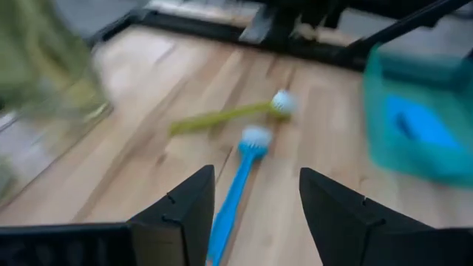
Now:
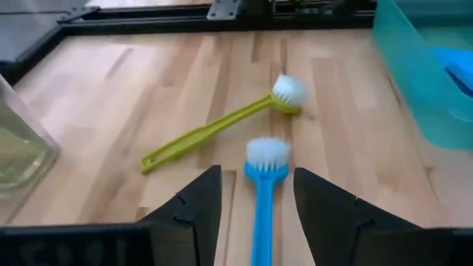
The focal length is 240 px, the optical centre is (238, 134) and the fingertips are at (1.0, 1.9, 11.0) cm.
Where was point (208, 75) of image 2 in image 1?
[230, 79]
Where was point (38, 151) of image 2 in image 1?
[101, 103]
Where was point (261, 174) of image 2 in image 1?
[248, 149]
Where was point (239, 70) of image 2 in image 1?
[254, 81]
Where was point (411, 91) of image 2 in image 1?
[370, 124]
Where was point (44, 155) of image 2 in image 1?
[105, 106]
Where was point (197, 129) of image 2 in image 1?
[213, 115]
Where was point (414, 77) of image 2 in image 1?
[374, 114]
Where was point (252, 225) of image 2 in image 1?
[233, 181]
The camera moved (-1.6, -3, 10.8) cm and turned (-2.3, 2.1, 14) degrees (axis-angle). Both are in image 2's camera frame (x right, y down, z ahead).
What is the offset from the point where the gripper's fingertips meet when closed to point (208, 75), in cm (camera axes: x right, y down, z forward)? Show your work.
In image 1: (230, 79)
Lens distortion: small
With the camera's turn undone = (230, 79) rotated by (2.3, -2.1, -14) degrees = (207, 73)
Disparity in y = 73 - 75 = -2 px, too small to triangulate
Depth by eye ~ 34.7 cm
Right of the camera = (x - centre x) * depth / focal length = (208 - 238) * 34.7 / 240 = -4.3 cm
Down from the camera = (y - centre y) * depth / focal length = (75 - 134) * 34.7 / 240 = -8.5 cm
Offset = (right, down, depth) - fingertips = (-4.3, -8.5, 34.7) - (1.0, 1.9, 11.0) = (-5.3, -10.4, 23.7) cm
Is that point where the fingertips would close? no
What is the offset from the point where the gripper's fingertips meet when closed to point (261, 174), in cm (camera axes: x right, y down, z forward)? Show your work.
In image 1: (248, 149)
Lens distortion: small
With the camera's turn undone = (248, 149) rotated by (2.3, -2.1, -14) degrees = (241, 138)
Disparity in y = 138 - 174 = -36 px
Pixels from centre = 138 - 134 = 4 px
Depth = (focal length * move down - pixels from centre * move ahead) / disparity = (240 * (-3) - 4 * 10.8) / (-36) = (-720 - 43.2) / (-36) = -763.2 / (-36) = 21.2 cm
Right of the camera = (x - centre x) * depth / focal length = (261 - 238) * 21.2 / 240 = 2.0 cm
Down from the camera = (y - centre y) * depth / focal length = (174 - 134) * 21.2 / 240 = 3.5 cm
Offset = (right, down, depth) - fingertips = (2.0, 3.5, 21.2) - (1.0, 1.9, 11.0) = (1.0, 1.6, 10.2) cm
Is that point where the fingertips would close? no
